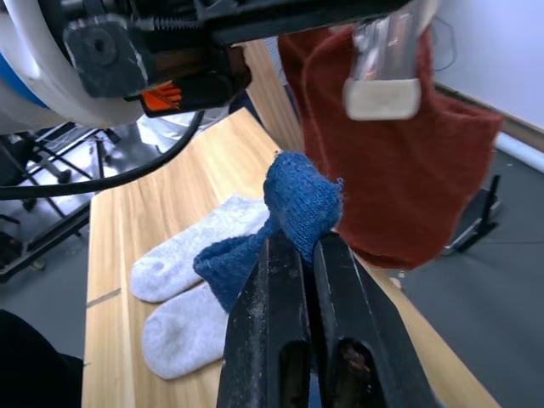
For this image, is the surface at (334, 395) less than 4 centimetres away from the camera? No.
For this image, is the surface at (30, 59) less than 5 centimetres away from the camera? No.
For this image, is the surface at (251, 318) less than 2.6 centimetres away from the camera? No.
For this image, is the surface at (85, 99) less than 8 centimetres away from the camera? No.
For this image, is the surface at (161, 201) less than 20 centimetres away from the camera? No.
